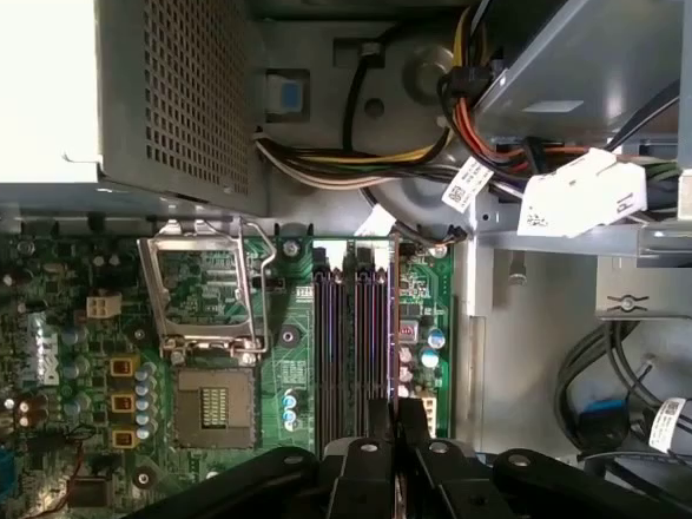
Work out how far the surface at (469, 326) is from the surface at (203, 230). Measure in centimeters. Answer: 14.0
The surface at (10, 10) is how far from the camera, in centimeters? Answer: 8.7
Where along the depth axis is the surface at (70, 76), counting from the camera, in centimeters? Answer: 8.7
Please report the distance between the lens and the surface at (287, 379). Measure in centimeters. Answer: 23.3
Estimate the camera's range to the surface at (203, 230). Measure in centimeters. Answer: 20.4
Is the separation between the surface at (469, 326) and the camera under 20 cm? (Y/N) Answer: N
